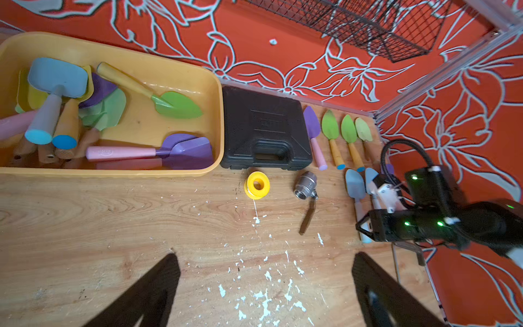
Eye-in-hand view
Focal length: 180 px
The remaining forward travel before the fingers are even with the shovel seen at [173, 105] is 0.38 m.
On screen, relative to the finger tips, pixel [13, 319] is lower.
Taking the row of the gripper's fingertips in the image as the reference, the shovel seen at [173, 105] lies above it.
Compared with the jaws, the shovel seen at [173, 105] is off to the left.
